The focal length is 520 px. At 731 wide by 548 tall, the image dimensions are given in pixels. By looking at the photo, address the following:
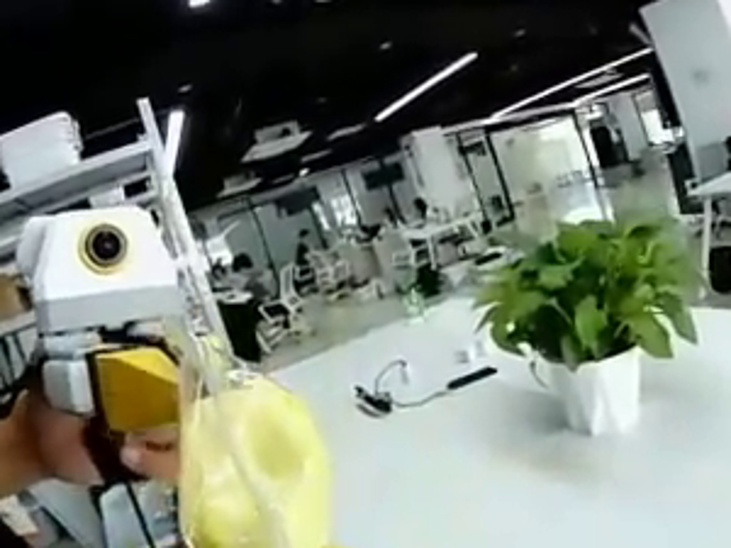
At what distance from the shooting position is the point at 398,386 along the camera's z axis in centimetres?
123.2

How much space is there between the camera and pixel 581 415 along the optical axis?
73.5cm

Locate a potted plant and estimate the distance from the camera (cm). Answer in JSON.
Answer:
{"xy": [590, 312], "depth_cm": 62.1}

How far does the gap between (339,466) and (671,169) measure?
5.596 meters

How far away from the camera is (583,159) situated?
543.4 cm

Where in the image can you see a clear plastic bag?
(252, 473)

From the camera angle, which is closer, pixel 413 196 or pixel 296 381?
pixel 296 381

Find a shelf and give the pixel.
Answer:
(37, 205)

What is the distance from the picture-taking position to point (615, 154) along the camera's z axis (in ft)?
17.749

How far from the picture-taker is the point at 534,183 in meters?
5.591

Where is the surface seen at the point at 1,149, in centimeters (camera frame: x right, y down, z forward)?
(-172.1, -65.8, 198.4)

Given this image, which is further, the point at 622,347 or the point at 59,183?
the point at 59,183

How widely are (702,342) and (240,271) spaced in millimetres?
5053

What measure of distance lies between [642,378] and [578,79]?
560.4cm

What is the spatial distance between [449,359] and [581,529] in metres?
0.797

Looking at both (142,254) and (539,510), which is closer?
(142,254)

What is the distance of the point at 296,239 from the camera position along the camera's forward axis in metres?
5.801

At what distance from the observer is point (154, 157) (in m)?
2.055

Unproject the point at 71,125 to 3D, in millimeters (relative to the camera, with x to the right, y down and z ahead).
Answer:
(-1447, -797, 2226)

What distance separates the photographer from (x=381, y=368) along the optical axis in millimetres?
1420
